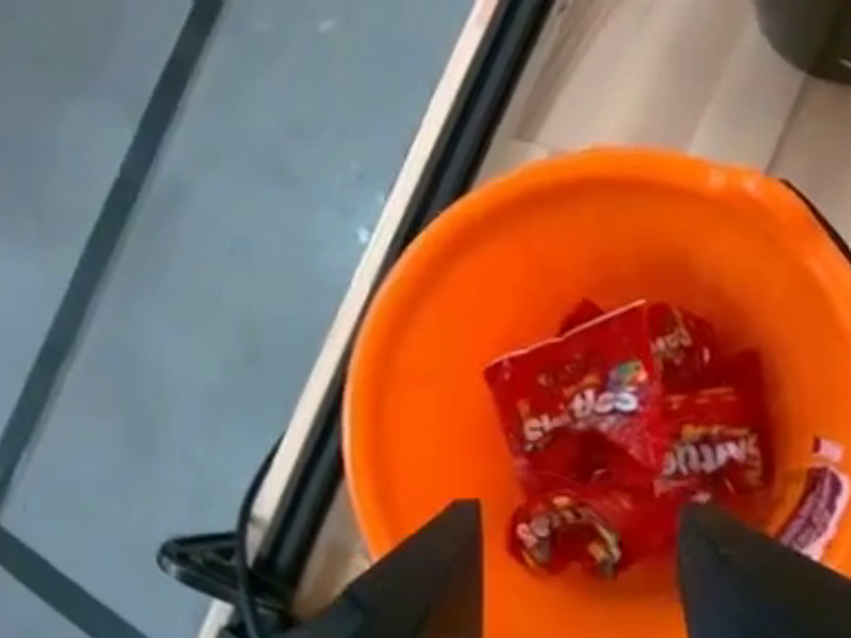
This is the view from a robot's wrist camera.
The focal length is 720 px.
Gripper direction (vertical, image) to get away from the orange bucket at pixel 616,225: down.
On the horizontal axis of the image, the orange bucket at pixel 616,225 is positioned relative to the gripper on the right.
Along the image's vertical axis, the shiny red candy wrapper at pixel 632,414 is displaced from the orange bucket at pixel 616,225 in this direction: down.
The shiny red candy wrapper is out of line with the gripper, and to fix that it must be moved in the image to the left.
